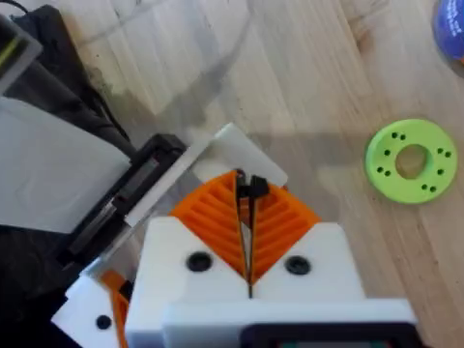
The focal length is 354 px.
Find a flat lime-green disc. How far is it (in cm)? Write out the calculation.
Location: (411, 159)
Endpoints: (365, 161), (456, 161)
Apparent size = 456 − 365 = 91 px
Real size ≈ 9.0 cm
Distance = focal length × real size ÷ apparent size = 354 × 9.0 ÷ 91 = 35.0 cm
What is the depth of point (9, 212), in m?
0.16
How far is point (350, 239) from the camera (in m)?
0.40
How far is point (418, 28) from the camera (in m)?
0.37
